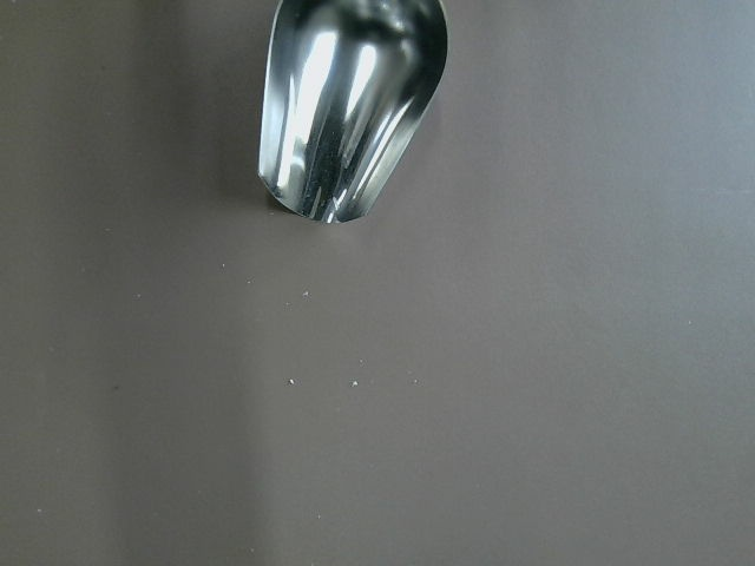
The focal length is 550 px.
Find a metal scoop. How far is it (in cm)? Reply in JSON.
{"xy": [355, 65], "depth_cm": 31.2}
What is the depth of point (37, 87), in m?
0.322
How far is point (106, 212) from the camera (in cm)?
32.7
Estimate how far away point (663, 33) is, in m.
0.346
